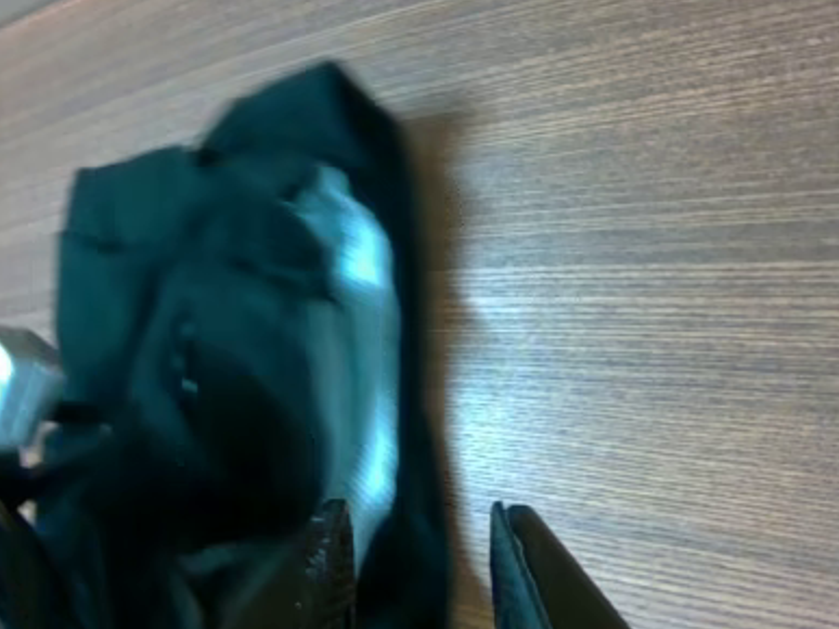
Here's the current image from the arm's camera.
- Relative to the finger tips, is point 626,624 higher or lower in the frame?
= Lower
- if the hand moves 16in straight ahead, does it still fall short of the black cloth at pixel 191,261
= No
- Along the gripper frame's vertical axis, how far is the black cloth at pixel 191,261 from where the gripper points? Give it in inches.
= 2.4 down
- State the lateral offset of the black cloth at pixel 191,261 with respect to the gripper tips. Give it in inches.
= 4.7 left
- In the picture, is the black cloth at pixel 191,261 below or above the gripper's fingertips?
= Above
